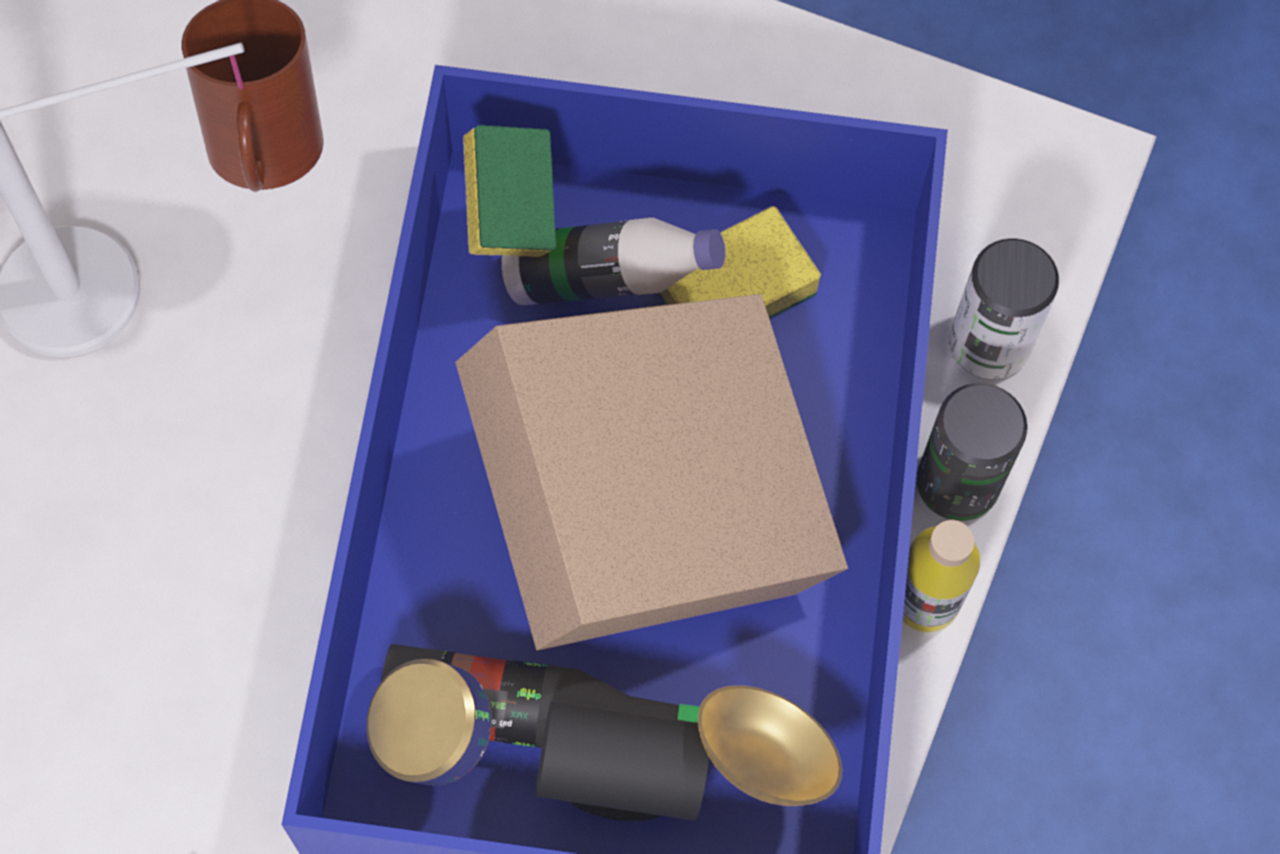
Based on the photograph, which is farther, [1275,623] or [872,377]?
[1275,623]

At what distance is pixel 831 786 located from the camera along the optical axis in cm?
148.7

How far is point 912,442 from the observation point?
1568 millimetres

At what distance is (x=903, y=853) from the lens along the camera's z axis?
219.4 cm

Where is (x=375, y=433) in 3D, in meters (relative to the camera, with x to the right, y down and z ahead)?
(-0.193, 0.005, 1.581)

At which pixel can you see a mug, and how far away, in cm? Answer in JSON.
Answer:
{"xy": [258, 114], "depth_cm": 153.0}

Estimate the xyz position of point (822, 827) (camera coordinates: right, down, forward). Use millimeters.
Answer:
(132, 291, 1576)

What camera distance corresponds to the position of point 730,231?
5.657ft

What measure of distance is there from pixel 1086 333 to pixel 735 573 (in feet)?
3.31

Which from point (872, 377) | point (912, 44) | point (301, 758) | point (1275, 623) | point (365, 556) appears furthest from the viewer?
point (912, 44)

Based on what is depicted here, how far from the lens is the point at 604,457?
151.6cm

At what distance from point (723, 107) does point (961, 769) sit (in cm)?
85.9

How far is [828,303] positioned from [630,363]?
0.821ft

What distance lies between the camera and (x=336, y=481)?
1677 mm

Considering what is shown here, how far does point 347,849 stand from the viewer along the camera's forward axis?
4.921 ft

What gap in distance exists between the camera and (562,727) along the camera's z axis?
148.8 centimetres

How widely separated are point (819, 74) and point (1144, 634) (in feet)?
2.59

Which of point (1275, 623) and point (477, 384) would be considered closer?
point (477, 384)
